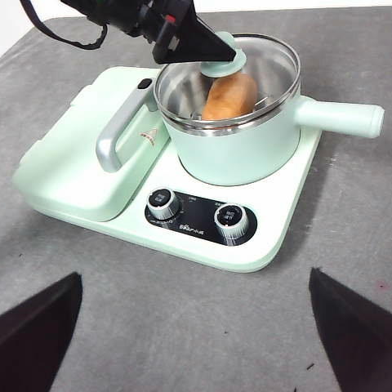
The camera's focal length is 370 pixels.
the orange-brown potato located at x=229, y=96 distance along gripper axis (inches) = 11.8
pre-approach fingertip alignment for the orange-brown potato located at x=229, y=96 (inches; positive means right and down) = (1.4, -1.1)
